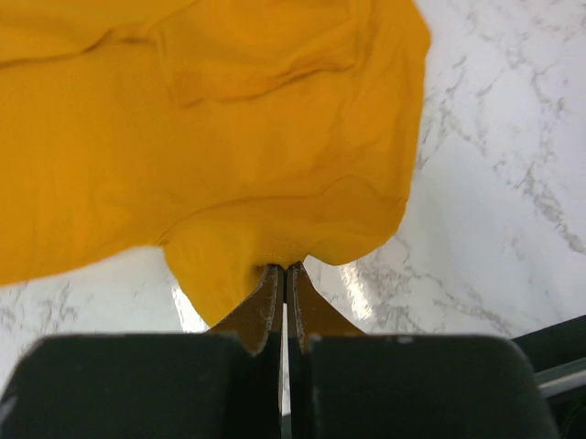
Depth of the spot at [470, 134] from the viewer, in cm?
The spot at [470, 134] lies at roughly 30.6 centimeters from the camera.

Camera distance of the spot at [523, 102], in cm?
The distance between the camera and the spot at [523, 102] comes out to 31.0 centimeters.

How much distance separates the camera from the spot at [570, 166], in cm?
Along the camera's viewing axis, the spot at [570, 166] is 30.2 centimeters out.

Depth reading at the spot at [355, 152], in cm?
The depth at the spot at [355, 152] is 30.0 centimeters.

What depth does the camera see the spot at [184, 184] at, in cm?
Seen from the camera, the spot at [184, 184] lies at a depth of 29.4 centimeters.

